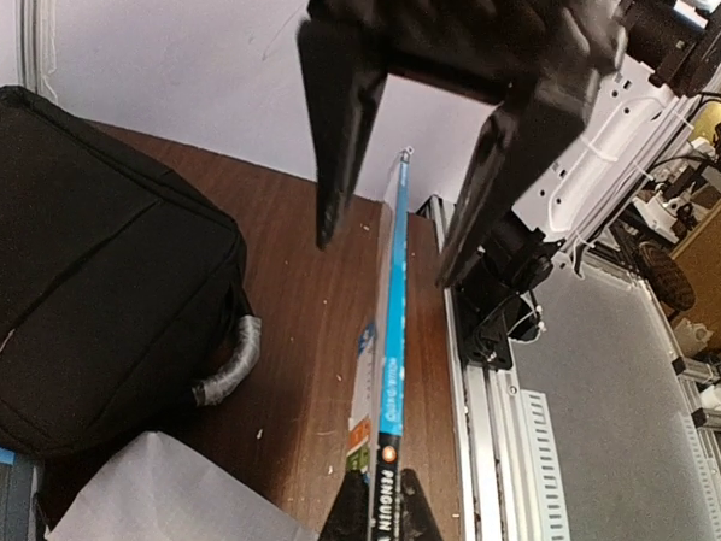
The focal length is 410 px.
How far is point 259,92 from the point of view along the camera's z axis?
0.52 m

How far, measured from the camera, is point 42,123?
0.35m

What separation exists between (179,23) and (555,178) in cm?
51.5

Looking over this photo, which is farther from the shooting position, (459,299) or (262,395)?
(459,299)

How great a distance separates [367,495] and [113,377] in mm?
215

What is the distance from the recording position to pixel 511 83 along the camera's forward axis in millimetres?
113

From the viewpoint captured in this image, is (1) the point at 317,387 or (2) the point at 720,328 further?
(2) the point at 720,328

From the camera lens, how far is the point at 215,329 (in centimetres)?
30.5

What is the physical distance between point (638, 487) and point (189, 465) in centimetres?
50.4

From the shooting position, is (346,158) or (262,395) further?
(262,395)

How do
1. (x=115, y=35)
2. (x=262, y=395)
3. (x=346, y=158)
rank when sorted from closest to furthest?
1. (x=346, y=158)
2. (x=262, y=395)
3. (x=115, y=35)

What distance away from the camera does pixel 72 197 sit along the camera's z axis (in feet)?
1.04

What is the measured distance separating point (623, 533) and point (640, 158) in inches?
21.73

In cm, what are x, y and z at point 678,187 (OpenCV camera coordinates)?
(95.8, -25.9, 95.3)

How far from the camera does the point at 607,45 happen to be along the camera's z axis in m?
0.09

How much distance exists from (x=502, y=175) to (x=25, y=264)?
0.34 meters

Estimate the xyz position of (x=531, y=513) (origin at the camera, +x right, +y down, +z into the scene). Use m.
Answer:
(0.165, 0.237, 0.323)

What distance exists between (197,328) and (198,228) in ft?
0.39

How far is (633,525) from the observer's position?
1.100 ft

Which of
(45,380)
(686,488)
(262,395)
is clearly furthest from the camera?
(686,488)

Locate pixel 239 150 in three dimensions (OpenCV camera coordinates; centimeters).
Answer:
(-18.5, -18.3, 58.2)

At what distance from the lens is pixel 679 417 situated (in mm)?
493

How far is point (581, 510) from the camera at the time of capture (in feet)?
1.10
